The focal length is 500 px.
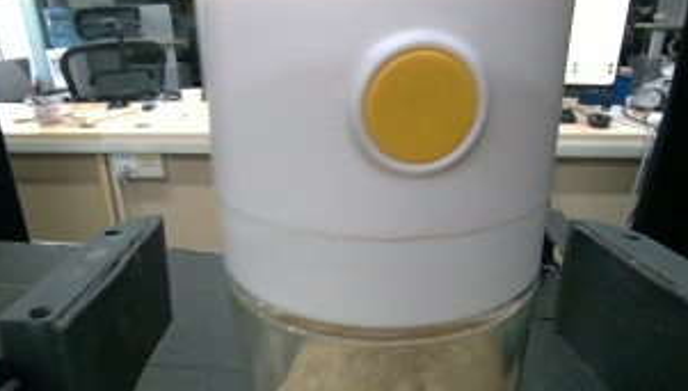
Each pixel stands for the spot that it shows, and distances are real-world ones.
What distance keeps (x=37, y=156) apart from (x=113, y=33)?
0.831 meters

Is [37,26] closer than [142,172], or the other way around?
[142,172]

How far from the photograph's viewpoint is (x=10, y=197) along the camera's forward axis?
42.84 inches

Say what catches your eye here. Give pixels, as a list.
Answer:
- yellow button (421, 106)

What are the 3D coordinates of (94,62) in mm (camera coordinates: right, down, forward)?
(-1031, -549, 2007)

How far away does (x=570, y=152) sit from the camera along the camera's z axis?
1.375 m

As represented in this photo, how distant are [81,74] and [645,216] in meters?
2.058

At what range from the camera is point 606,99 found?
162.7cm

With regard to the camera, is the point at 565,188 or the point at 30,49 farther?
the point at 30,49

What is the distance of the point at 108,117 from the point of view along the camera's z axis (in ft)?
5.365

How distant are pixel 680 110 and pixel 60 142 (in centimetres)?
161.8

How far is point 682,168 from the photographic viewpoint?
1.206m

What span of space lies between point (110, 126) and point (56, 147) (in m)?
0.167

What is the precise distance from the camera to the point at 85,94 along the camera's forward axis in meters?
2.016

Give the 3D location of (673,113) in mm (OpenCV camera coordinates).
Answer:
(745, -186, 1172)

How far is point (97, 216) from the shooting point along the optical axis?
1.517 metres

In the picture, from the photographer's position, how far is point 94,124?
5.014 feet

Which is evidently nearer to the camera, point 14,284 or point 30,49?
point 14,284
